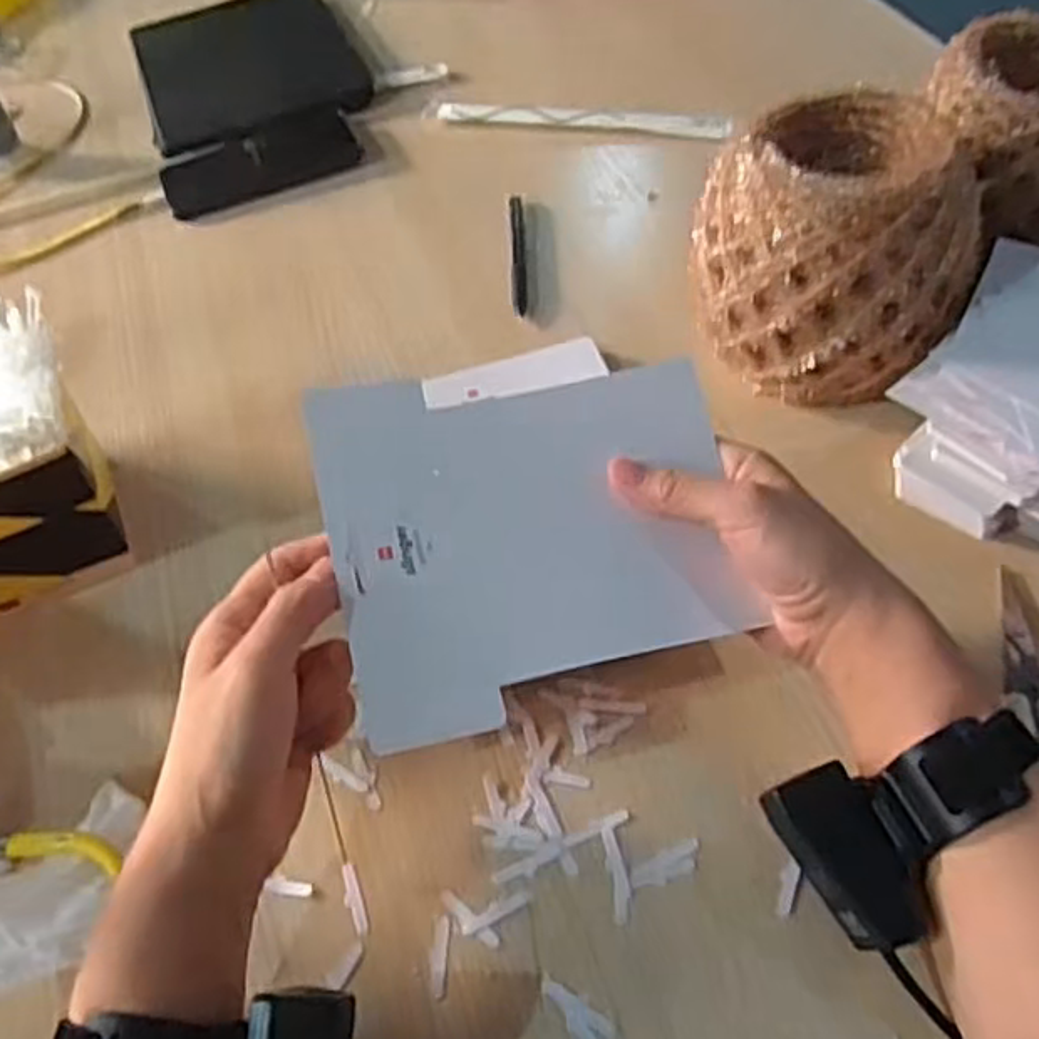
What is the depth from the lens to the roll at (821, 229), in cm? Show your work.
Edges: (840, 90), (838, 406)
Real size across the view ≈ 18.0 cm
Size in pixels = √((840 − 838)² + (406 − 90)²) = 316 px
Focal length ≈ 1010 px
Distance from the camera = focal length × real size ÷ size in pixels = 1010 × 18.0 ÷ 316 = 57.5 cm
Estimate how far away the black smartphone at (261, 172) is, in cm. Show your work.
Edges: (164, 195), (355, 134)
Real size across the view ≈ 16.2 cm
Size in pixels = √((355 − 164)² + (195 − 134)²) = 201 px
Distance from the camera = focal length × real size ÷ size in pixels = 1010 × 16.2 ÷ 201 = 81.4 cm
